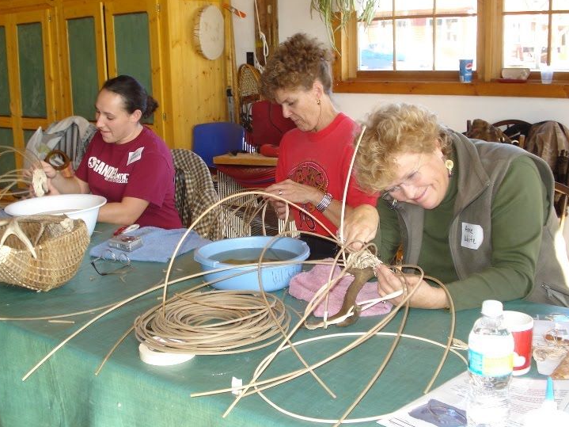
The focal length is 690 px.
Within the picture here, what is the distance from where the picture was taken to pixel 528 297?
179 cm

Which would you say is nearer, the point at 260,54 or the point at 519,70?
the point at 519,70

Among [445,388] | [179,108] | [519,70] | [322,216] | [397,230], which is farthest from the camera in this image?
[179,108]

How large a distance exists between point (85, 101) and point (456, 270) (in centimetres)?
415

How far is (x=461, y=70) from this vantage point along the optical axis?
4022mm

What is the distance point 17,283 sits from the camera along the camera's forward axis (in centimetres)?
184

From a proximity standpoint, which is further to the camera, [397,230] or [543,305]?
[397,230]

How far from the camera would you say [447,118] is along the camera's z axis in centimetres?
411

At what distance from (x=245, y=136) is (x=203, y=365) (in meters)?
3.51

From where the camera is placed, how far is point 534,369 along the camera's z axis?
1317mm

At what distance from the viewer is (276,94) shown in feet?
8.32

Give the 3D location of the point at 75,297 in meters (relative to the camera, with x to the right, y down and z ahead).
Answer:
(-0.55, 0.22, 1.84)

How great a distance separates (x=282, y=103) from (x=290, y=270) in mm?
919

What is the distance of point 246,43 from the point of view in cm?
494

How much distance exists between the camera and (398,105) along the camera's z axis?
1.73m

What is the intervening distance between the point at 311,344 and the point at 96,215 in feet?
3.71

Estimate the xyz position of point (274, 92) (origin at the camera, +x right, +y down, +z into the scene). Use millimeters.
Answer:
(-38, -443, 2538)

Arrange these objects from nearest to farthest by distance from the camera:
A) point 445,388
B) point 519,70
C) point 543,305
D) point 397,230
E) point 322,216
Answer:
point 445,388 < point 543,305 < point 397,230 < point 322,216 < point 519,70

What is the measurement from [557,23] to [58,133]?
2907 mm

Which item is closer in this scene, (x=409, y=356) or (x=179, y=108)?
(x=409, y=356)

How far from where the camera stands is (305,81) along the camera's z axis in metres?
2.48

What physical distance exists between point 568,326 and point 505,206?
0.36 meters

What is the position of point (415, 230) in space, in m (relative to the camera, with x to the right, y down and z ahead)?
(0.37, 0.05, 1.94)
